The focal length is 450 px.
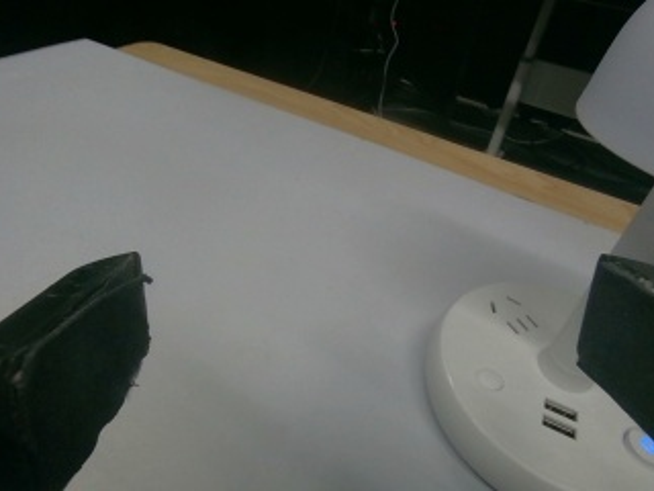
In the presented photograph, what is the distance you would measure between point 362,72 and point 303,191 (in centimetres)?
162.3

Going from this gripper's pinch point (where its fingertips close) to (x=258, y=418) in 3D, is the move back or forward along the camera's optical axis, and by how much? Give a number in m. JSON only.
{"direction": "forward", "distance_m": 0.090}

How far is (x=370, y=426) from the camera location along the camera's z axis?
20.6cm

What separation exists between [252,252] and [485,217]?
0.597ft

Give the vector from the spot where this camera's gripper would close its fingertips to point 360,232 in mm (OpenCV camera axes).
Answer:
(18, -16, 203)

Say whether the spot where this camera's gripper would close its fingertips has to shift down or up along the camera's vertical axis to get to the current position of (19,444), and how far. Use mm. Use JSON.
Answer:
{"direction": "down", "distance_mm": 19}

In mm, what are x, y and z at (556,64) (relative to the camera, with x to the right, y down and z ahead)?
(775, -611, 1509)

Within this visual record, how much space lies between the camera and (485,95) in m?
1.799

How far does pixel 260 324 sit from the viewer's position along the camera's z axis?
0.801 feet

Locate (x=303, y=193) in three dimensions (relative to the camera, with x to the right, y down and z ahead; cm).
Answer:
(-1.8, -4.0, 34.5)

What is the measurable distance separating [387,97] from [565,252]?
1.771m

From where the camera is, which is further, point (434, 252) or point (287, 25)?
point (287, 25)

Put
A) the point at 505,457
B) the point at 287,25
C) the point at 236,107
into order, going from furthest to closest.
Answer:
the point at 287,25 > the point at 236,107 > the point at 505,457

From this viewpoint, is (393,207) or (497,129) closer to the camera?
(393,207)

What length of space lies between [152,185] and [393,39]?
1.743 m

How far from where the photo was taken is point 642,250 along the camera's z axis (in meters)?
0.155

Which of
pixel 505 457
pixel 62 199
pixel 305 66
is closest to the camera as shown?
pixel 505 457

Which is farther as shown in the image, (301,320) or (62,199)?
(62,199)

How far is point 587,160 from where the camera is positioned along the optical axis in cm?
168.9

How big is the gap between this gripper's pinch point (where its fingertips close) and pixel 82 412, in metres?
0.066

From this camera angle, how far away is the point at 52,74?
1.514 ft

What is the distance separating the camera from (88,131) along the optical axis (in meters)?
0.381

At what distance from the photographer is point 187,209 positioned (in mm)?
313

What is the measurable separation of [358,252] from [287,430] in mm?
132

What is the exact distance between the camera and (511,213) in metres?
0.354

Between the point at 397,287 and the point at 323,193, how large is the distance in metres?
0.107

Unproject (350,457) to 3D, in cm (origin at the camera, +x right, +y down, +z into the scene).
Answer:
(1.0, 9.3, 19.4)
